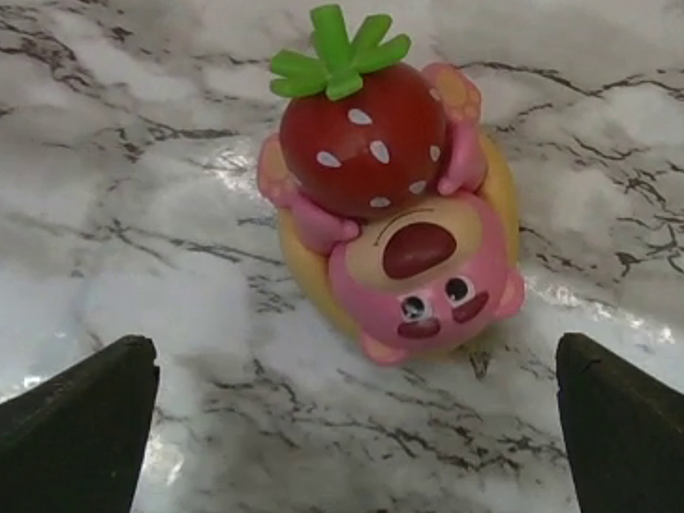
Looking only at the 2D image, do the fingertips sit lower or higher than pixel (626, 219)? lower
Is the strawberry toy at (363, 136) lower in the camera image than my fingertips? no
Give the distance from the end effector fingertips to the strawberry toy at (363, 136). roughly 2 inches
